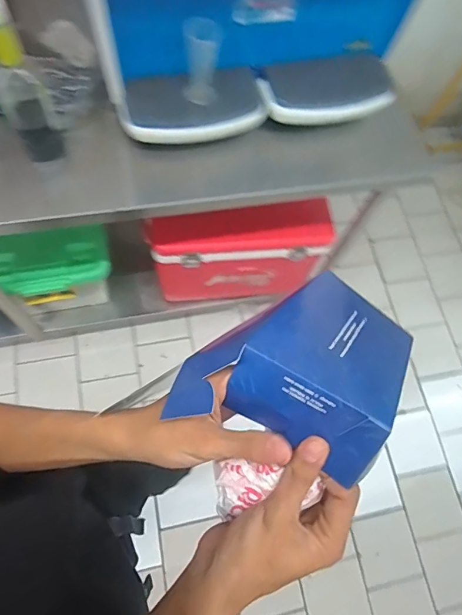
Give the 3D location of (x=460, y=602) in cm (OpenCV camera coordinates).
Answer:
(69.4, 89.4, 129.1)

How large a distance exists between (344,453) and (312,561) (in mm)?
77

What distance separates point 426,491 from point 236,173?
1.203 m

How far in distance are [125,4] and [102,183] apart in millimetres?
299

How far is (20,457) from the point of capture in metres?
0.340

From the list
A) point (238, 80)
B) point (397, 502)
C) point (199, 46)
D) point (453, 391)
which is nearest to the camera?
point (199, 46)

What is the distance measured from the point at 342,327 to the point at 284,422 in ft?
0.316

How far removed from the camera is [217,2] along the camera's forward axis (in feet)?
2.222

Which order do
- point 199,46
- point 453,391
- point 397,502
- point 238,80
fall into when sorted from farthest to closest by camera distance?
point 453,391
point 397,502
point 238,80
point 199,46

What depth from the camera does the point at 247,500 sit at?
31.1 cm

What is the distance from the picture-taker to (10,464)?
0.346m

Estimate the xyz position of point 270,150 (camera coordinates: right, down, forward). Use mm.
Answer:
(77, -307, 833)

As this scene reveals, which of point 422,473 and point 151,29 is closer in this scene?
point 151,29

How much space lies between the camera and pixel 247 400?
0.307 m

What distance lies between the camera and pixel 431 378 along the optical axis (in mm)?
1582

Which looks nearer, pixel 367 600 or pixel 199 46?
pixel 199 46

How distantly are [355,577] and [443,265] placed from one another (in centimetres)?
116.7

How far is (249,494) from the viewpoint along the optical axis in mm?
311

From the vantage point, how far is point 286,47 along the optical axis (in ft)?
2.644

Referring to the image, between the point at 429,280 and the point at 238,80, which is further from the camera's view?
the point at 429,280

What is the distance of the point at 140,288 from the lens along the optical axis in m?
1.388

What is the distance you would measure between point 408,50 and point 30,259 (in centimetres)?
137.9

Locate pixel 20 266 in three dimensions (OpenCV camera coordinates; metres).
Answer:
(-0.558, -0.109, 1.134)
